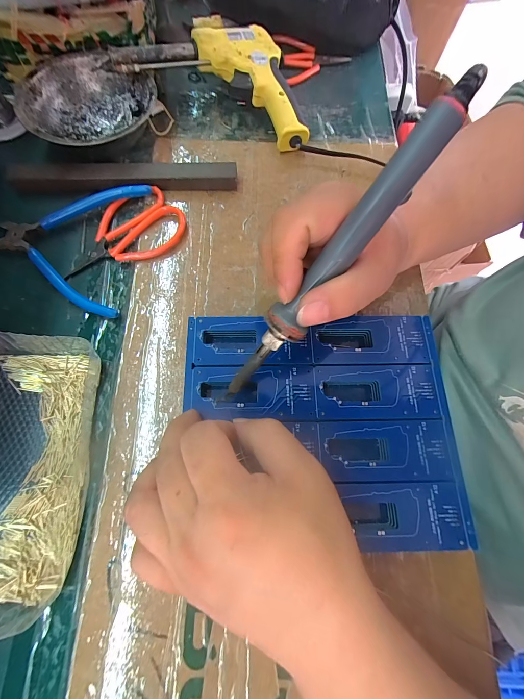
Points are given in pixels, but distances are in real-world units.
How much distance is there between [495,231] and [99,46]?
0.431m

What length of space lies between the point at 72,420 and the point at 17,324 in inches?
4.01

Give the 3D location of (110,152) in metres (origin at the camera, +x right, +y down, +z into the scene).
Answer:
(-0.156, -0.202, 0.309)

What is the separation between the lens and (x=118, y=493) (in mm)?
217

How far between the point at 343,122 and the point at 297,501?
1.270ft

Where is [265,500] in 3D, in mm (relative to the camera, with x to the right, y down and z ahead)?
(1, 67, 137)

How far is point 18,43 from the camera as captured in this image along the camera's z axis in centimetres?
29.2

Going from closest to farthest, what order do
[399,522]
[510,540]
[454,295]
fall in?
[399,522], [510,540], [454,295]

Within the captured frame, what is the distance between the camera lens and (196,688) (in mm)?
187

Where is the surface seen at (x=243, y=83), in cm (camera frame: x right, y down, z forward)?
(-1.9, -27.4, 31.2)

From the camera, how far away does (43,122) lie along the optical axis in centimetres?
29.7

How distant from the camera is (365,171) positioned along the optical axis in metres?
0.315

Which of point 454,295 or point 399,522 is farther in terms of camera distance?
point 454,295

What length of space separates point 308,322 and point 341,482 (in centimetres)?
11.5

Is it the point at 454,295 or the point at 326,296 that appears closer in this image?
the point at 326,296

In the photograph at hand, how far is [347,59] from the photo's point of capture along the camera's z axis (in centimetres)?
36.3

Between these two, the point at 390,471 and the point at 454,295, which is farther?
the point at 454,295

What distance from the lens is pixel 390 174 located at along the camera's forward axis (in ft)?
0.506

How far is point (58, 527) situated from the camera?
0.205 m

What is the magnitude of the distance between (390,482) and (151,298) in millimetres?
234

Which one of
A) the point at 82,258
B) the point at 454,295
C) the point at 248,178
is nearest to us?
the point at 82,258

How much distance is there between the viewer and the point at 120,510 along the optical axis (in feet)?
0.703

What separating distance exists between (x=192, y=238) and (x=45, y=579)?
0.276 meters
